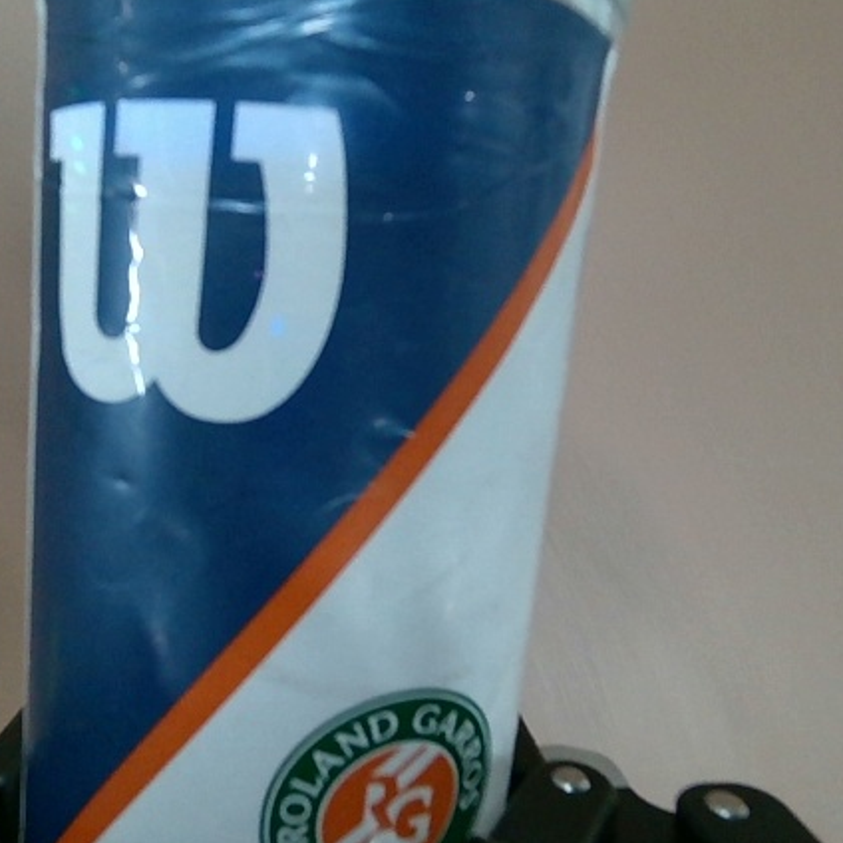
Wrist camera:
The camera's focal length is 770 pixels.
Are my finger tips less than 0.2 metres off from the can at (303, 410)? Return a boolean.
True
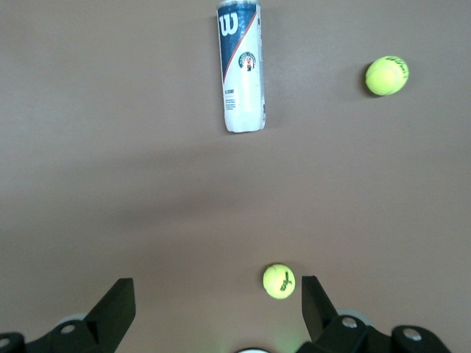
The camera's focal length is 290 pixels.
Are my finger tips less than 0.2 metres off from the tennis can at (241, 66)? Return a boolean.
False
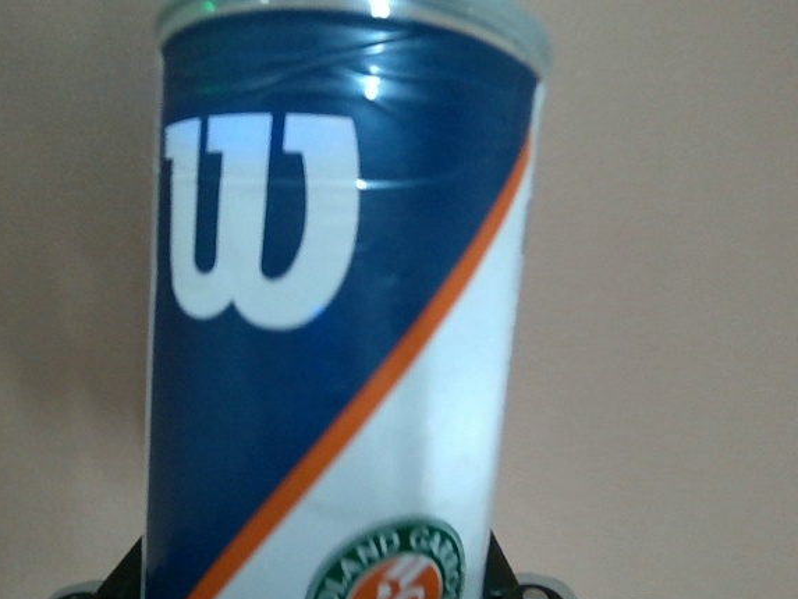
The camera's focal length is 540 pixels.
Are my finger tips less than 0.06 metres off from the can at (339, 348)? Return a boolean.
False
